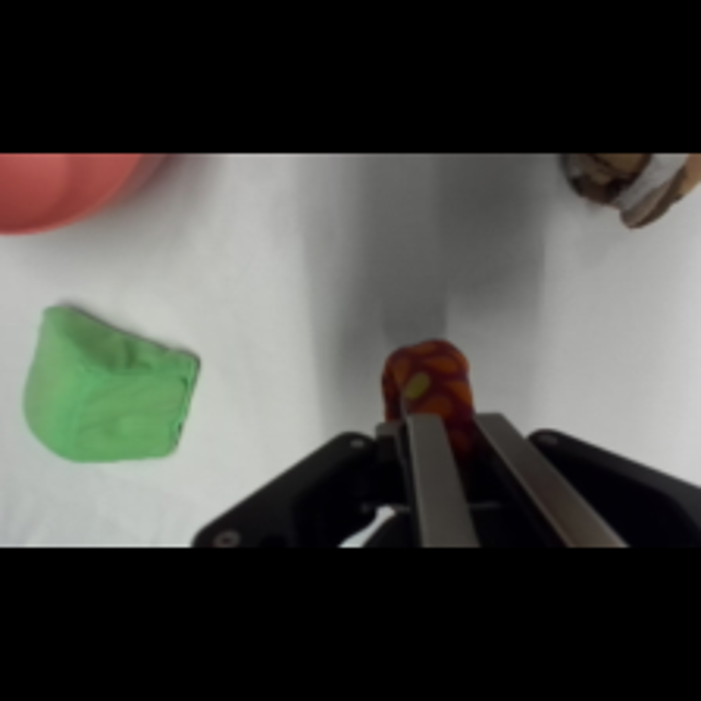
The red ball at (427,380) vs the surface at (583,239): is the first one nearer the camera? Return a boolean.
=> True
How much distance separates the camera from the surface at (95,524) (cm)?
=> ~29.5 centimetres.
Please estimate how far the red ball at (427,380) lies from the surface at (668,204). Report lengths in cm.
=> ~12.8 centimetres.
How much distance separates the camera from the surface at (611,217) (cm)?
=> ~21.1 centimetres.
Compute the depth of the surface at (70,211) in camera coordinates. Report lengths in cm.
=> ~17.6 centimetres.
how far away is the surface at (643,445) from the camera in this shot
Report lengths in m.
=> ~0.256 metres.
